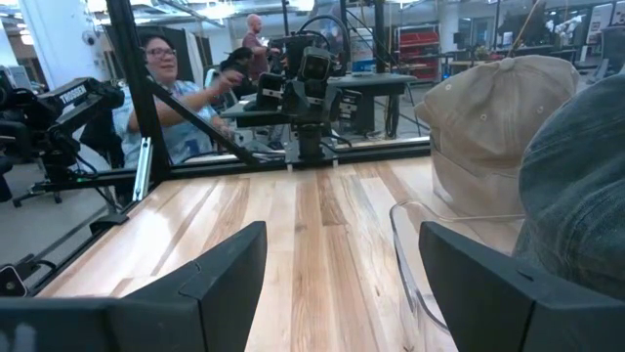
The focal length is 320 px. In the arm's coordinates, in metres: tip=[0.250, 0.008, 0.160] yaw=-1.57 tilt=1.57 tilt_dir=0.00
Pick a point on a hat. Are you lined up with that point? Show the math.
Hat: pixel (484, 110)
Going straight down, the gripper lands: below the picture
Error right in the picture ≈ 0.224 m
Error up in the picture ≈ 0.339 m
Picture right, in the arm's axes = (cos(yaw), sin(yaw)) = (cos(-1.57), sin(-1.57)) = (0.001, -1.000)
Picture up, in the arm's axes = (-sin(yaw), cos(yaw)) = (1.000, 0.001)
Move = error right × picture right + error up × picture up = 0.224 × (0.001, -1.000) + 0.339 × (1.000, 0.001) = (0.339, -0.224) m
Target = tip + move = (0.250, 0.008) + (0.339, -0.224) = (0.589, -0.216) m
Length of the move = √(0.339² + (-0.224)²) = 0.406 m
Lined up (within 0.02 m)? 0.406 ≥ 0.02, so no
